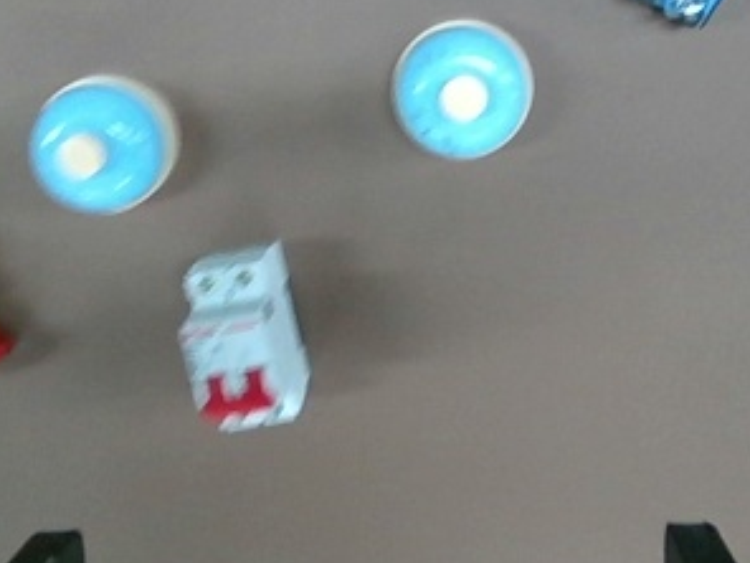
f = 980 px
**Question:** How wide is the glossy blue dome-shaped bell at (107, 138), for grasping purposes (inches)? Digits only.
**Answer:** 2.5

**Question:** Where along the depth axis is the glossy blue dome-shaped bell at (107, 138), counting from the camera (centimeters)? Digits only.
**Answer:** 43.3

